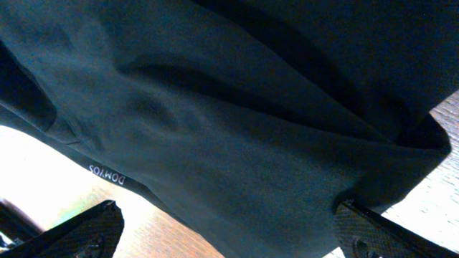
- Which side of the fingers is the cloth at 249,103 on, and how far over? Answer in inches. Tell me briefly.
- About 0.4 inches to the right, I think.
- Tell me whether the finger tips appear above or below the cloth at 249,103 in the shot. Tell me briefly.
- The finger tips appear below the cloth at 249,103 in the shot.
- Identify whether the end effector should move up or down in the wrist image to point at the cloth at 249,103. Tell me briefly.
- Up, in the camera frame.
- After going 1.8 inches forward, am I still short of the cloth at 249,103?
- No.
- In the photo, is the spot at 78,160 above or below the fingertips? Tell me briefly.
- In the photo, the spot at 78,160 is above the fingertips.
